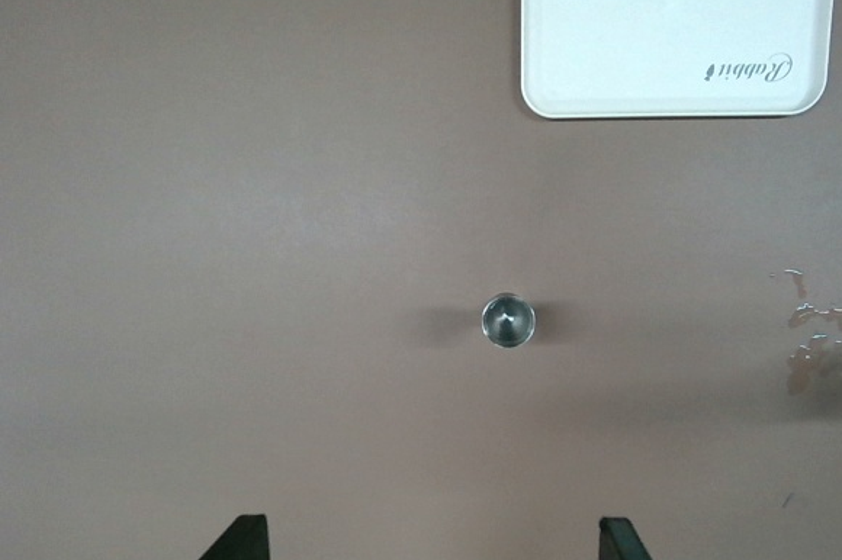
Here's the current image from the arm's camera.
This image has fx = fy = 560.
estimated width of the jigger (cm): 5.6
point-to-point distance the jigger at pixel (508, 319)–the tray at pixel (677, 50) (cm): 32.5
